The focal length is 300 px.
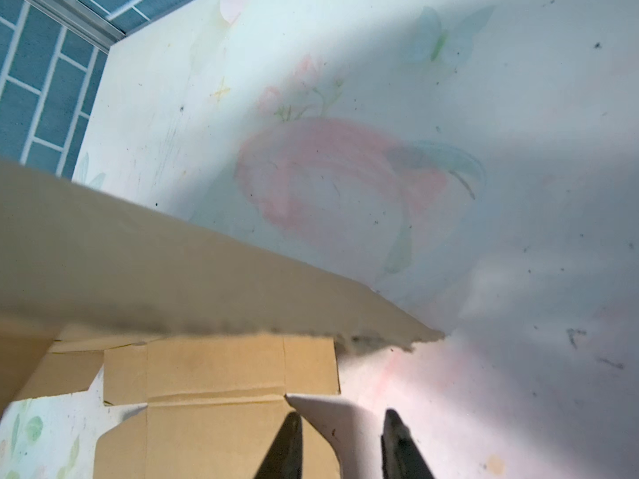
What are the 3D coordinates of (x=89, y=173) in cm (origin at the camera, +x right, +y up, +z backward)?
(-31.5, 8.3, -43.7)

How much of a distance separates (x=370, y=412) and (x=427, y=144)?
0.13m

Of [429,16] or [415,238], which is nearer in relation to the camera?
[415,238]

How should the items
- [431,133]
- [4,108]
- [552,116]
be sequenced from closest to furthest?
[552,116] < [431,133] < [4,108]

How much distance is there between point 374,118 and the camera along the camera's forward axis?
17.8 centimetres

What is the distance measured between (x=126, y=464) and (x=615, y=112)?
0.35 metres

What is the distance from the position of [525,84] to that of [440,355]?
12.1cm

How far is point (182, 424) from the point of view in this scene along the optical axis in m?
0.21

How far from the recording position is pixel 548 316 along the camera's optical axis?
11.0cm

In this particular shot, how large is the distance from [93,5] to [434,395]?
669 mm

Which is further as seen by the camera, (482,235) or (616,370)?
(482,235)

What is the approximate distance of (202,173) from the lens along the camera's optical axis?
27.3cm

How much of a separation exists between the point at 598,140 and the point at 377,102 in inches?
4.22

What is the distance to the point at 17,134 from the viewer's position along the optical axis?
0.47 meters

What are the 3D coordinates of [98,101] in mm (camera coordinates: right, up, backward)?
(-324, 190, -475)

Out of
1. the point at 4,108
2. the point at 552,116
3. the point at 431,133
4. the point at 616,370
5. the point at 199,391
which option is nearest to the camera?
the point at 616,370

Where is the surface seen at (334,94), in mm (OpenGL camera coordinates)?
(11, 89, -202)

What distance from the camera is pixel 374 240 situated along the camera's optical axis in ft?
0.53

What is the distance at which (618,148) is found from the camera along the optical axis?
109 mm

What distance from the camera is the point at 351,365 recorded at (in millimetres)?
152

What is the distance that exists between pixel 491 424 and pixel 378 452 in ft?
0.17

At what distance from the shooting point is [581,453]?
0.10m

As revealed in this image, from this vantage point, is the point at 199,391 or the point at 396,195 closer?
the point at 396,195
